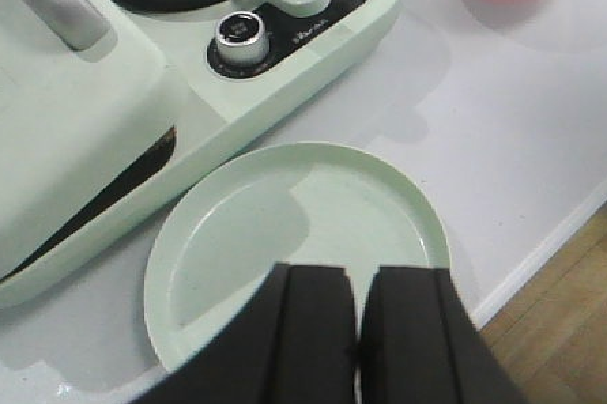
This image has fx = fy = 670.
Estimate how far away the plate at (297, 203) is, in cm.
40.8
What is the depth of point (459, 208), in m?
0.442
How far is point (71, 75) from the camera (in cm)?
35.8
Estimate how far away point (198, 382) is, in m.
0.078
